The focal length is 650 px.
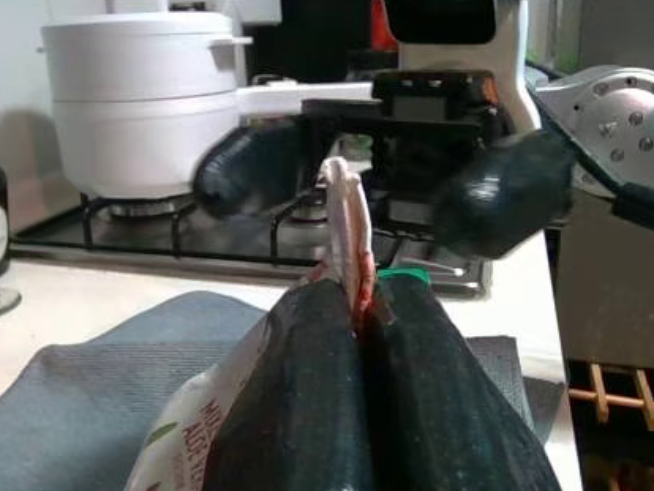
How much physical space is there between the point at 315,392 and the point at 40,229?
0.66 m

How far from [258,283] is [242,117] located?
267 mm

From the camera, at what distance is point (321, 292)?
0.09 m

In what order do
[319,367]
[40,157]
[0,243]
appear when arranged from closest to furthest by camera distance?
[319,367], [0,243], [40,157]

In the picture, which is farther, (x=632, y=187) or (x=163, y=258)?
(x=163, y=258)

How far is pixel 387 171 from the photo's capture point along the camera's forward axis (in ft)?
0.77

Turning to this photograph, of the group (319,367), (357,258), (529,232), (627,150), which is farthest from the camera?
(627,150)

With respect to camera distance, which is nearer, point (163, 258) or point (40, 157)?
point (163, 258)

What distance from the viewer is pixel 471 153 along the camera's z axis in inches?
8.62

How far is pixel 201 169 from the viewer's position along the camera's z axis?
0.19m

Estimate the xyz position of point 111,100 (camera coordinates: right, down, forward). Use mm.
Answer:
(-201, -134, 589)

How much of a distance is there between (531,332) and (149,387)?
243 millimetres

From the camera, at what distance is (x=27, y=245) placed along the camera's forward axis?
0.61 meters

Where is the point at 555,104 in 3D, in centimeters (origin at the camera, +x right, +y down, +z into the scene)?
(9.9, -6.1, 28.3)

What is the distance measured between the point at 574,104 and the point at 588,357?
521 millimetres

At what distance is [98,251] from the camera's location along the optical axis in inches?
23.12

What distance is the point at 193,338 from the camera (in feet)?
1.38

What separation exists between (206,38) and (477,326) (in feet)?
1.24

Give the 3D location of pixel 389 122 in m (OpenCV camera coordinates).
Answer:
(0.021, -0.042, 0.224)

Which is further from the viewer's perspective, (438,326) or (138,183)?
(138,183)

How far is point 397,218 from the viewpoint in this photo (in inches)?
9.07

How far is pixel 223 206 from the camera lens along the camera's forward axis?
0.614 feet

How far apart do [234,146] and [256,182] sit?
0.045 feet
